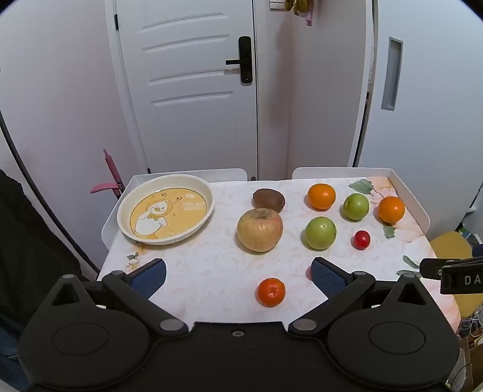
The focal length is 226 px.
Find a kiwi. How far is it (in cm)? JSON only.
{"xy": [268, 199], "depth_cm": 42.8}
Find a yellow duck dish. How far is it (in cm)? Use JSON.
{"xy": [200, 208], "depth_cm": 45.3}
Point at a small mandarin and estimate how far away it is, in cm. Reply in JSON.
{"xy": [271, 291], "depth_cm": 28.6}
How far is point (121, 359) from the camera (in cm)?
4.2
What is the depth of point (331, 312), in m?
0.07
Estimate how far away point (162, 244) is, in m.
0.37
